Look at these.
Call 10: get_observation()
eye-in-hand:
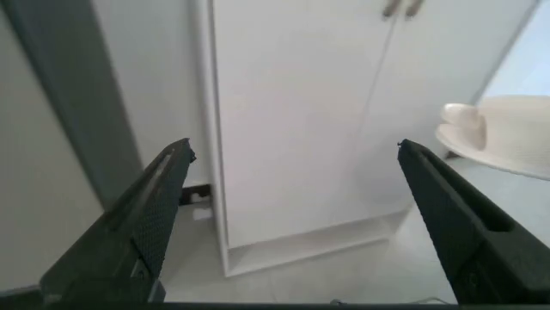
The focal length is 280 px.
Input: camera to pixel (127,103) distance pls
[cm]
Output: 59.6 centimetres
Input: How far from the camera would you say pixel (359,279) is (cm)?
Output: 74.5 centimetres
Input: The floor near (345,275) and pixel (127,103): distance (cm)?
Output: 67.7 centimetres
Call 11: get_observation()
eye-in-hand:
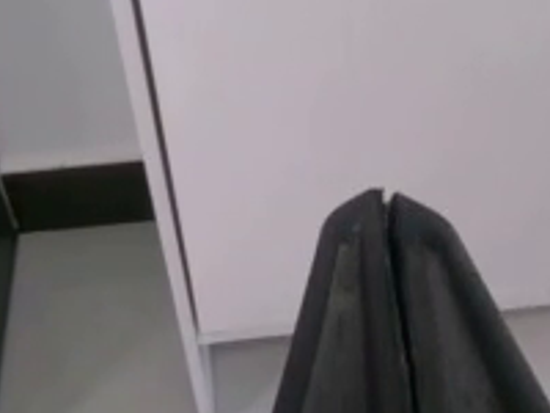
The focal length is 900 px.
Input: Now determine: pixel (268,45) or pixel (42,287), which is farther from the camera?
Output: pixel (42,287)
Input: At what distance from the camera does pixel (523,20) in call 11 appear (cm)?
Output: 46.0 centimetres
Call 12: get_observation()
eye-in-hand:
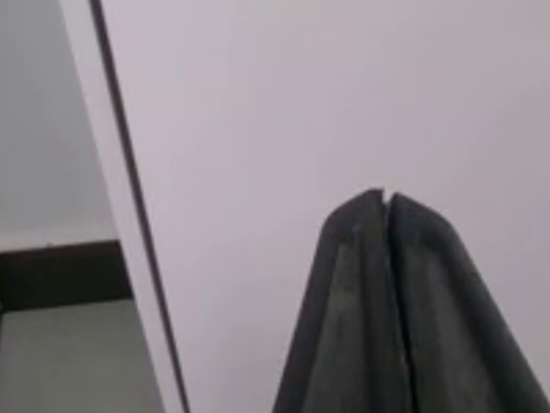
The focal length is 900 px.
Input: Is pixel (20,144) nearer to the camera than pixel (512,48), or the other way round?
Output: pixel (512,48)
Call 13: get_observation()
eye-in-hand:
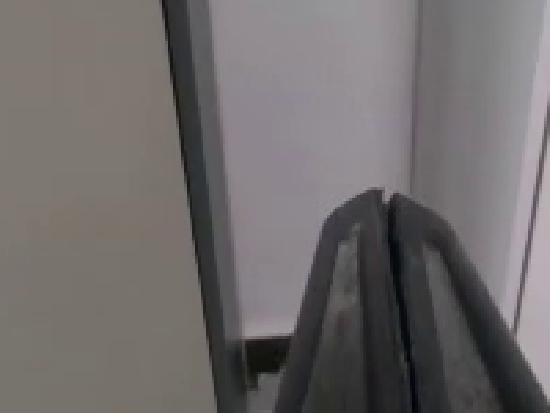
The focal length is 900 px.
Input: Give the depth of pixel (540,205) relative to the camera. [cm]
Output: 50.2 centimetres
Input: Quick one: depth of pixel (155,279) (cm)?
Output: 49.7 centimetres
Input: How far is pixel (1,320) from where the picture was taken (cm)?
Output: 49.9 centimetres
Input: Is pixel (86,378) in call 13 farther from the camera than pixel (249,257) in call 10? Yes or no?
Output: no
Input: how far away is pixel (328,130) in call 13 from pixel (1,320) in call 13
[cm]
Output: 35.6 centimetres
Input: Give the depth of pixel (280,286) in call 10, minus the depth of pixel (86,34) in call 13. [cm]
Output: 30.3 centimetres
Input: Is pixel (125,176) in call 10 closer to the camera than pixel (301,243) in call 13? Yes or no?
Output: yes
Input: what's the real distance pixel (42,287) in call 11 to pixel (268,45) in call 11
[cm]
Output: 43.1 centimetres
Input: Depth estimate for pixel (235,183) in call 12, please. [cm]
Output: 37.5 centimetres
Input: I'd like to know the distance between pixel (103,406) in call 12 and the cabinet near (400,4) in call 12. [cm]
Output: 47.6 centimetres
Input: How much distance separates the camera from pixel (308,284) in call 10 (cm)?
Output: 72.5 centimetres
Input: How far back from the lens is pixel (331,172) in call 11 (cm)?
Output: 51.6 centimetres
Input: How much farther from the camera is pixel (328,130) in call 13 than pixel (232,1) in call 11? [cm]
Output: 33.3 centimetres
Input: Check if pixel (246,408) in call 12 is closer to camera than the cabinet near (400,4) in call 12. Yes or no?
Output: no
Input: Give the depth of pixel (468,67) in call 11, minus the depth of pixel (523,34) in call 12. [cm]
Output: 13.5 centimetres
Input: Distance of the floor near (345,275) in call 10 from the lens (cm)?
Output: 74.7 centimetres
